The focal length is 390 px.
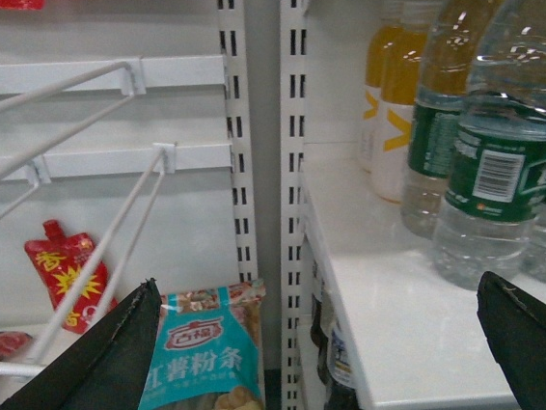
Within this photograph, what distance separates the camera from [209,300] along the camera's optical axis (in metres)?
0.570

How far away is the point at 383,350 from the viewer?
240 millimetres

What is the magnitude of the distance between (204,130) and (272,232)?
192 mm

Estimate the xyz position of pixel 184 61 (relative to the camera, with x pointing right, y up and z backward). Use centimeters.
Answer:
(-9.1, 14.9, -40.4)

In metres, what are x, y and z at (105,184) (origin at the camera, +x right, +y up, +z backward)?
(-0.208, 0.025, -0.488)

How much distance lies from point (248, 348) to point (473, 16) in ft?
1.372

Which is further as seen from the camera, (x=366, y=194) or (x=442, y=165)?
(x=366, y=194)

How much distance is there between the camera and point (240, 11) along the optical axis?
42.2cm

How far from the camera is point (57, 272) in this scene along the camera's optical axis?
1.741ft

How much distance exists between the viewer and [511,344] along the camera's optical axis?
0.284 ft

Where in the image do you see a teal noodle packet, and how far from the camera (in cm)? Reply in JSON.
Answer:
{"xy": [205, 366], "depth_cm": 45.2}

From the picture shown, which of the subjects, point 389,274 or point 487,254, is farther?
point 389,274

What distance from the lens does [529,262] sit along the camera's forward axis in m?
0.289

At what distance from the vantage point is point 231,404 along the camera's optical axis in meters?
0.410

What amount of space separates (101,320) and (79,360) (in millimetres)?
12

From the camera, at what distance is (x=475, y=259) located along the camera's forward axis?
270mm

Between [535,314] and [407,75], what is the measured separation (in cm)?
30.4

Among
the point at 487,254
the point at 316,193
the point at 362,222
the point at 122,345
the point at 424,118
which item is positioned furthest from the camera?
the point at 316,193
